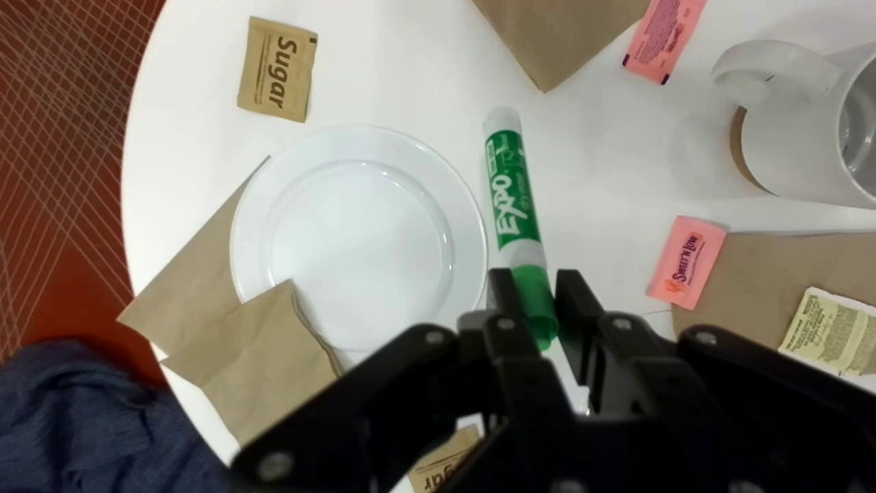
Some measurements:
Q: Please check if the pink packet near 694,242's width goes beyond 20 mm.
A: Yes.
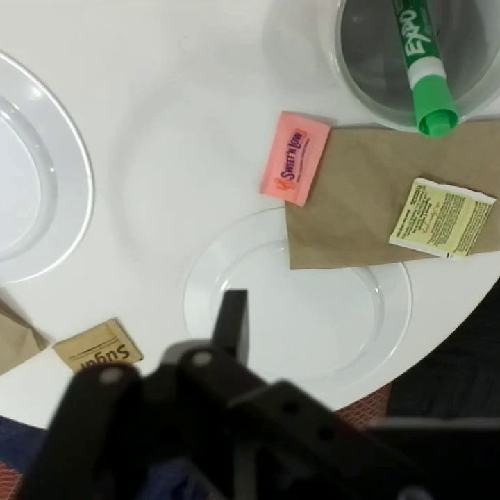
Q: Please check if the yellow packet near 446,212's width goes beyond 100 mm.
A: No.
